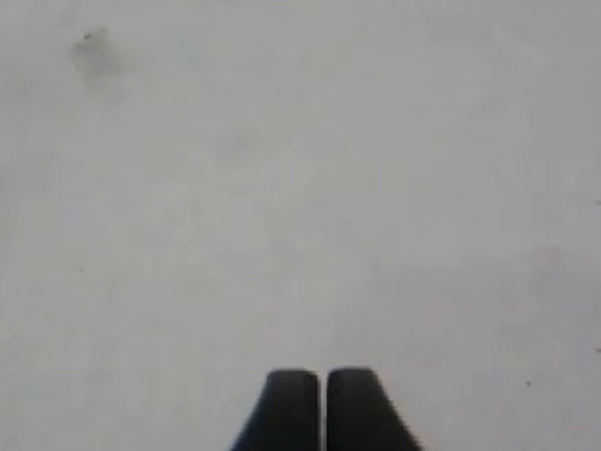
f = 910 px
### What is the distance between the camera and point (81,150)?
~28.0 centimeters

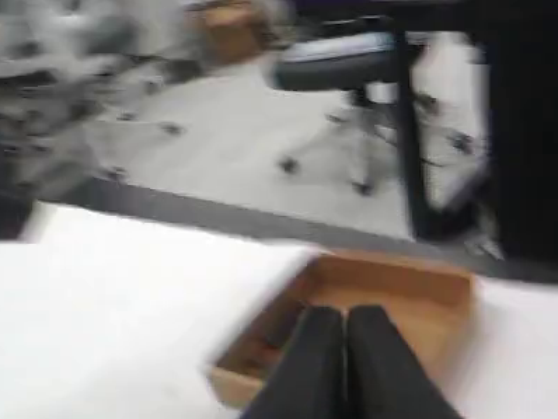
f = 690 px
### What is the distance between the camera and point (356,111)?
~225.5 centimeters

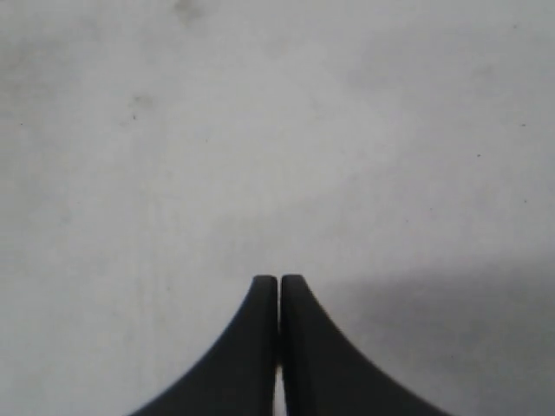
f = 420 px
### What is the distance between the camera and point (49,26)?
~25.3 centimeters

